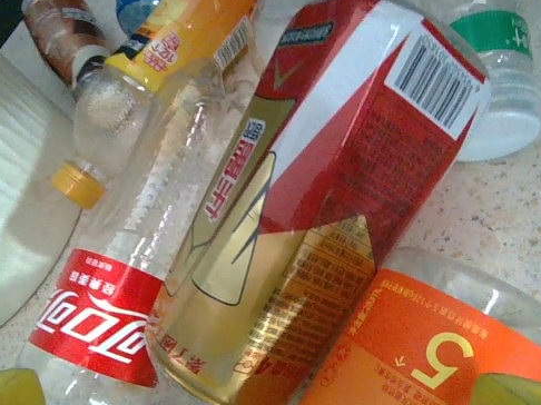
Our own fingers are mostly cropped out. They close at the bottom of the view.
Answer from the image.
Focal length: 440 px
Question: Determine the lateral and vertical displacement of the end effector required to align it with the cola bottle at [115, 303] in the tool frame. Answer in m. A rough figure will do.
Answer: Left: 0.06m, down: 0.04m.

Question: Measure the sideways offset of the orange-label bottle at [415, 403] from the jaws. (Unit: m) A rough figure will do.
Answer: Right: 0.04m.

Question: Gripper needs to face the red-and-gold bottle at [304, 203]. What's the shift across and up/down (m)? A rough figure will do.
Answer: Right: 0.01m, up: 0.02m.

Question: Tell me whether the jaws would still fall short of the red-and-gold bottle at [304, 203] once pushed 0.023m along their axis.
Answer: Yes.

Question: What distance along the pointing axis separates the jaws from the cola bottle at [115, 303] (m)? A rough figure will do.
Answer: 0.08m.

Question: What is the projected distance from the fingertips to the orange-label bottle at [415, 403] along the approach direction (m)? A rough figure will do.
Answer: 0.01m.

